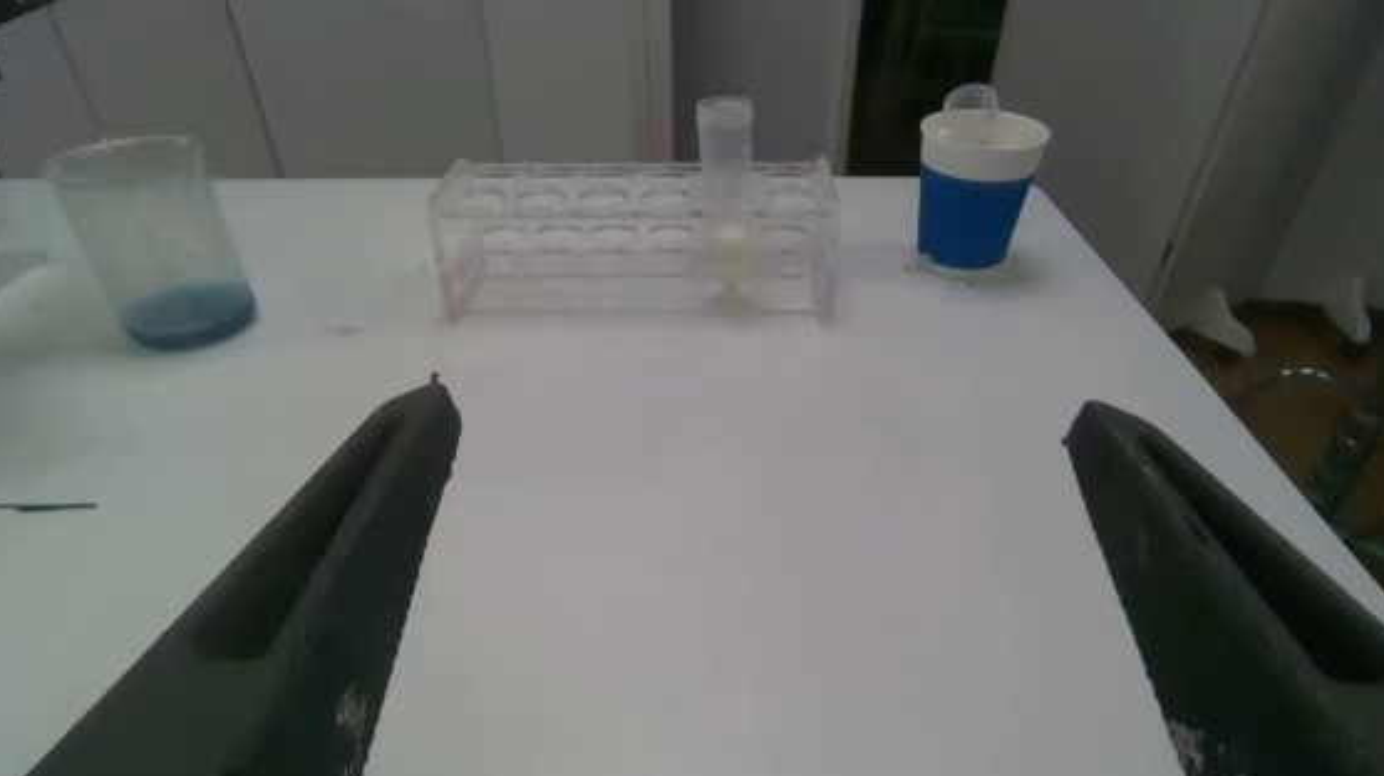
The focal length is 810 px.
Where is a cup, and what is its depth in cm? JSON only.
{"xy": [985, 140], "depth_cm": 49.5}
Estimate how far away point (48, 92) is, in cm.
123.7
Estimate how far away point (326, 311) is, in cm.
51.1
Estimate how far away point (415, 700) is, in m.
0.289
